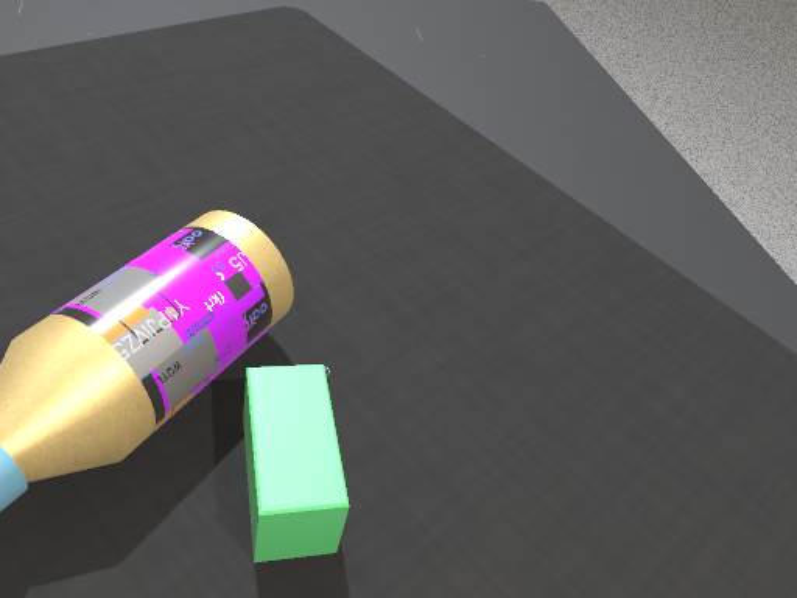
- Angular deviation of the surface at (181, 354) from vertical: 33°
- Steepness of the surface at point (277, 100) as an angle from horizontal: 0°
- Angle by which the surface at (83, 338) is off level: 5°
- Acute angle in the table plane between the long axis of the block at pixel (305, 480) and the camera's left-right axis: 78°
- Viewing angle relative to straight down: 46°
